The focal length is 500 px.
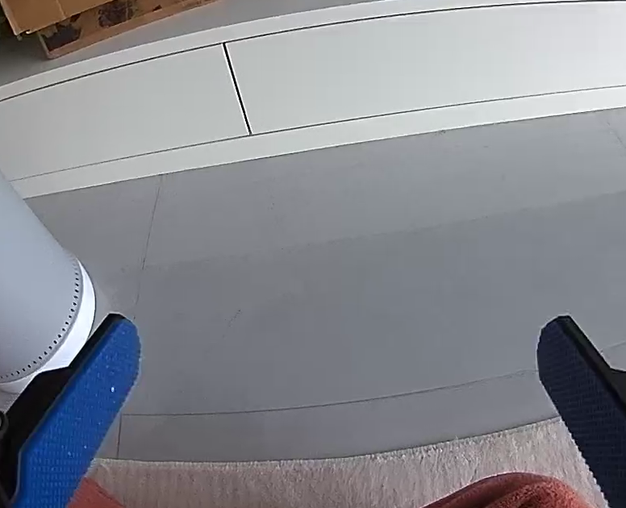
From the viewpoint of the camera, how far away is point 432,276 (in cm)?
61.3

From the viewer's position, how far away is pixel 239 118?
73.1 centimetres

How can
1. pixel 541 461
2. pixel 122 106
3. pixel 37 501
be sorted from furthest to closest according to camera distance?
pixel 122 106
pixel 541 461
pixel 37 501

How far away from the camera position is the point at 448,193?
0.69m

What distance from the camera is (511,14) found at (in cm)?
60.1

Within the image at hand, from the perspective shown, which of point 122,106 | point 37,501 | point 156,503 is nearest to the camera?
point 37,501

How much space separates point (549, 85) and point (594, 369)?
74.8cm

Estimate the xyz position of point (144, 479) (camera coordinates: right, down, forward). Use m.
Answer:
(-0.191, 0.262, 0.503)

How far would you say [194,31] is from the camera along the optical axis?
2.023 feet

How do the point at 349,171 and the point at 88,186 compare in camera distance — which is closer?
the point at 349,171

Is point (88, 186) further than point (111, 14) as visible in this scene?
Yes

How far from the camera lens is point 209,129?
743 millimetres

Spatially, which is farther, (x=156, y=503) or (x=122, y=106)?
(x=122, y=106)

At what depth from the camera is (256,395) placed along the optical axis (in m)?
0.56

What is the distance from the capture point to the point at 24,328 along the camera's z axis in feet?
1.75

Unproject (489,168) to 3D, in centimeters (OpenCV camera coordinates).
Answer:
(26.4, -12.5, 70.2)

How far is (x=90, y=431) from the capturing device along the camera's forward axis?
0.310 ft

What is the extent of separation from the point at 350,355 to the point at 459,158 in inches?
13.94

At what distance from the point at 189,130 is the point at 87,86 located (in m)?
0.18

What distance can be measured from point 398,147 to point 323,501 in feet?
1.73

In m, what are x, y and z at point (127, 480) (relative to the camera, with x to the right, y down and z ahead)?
(-0.214, 0.267, 0.504)

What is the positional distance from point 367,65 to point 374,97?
0.185ft

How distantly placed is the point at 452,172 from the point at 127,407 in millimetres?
557
